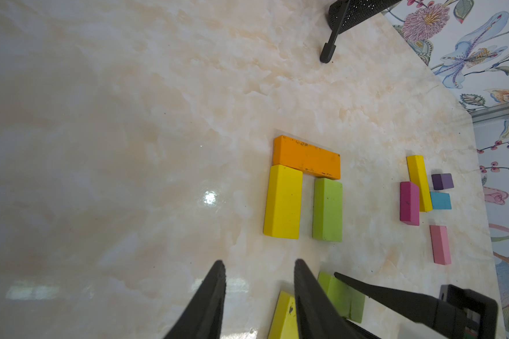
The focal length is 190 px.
Q: I'm teleoperating. How do I nudge the gripper in its own frame to get to the orange block @ [306, 156]? [mm] Number only. Count right and down and forward as positive.
A: 47, -3, 118
Q: What left-right shift would put the TCP in line with the lime green block @ [327, 209]? [mm] Number only. Positive means right.
A: 69
Q: Left or right: which way must the jaws travel to line up with the short yellow block @ [282, 202]?
A: right
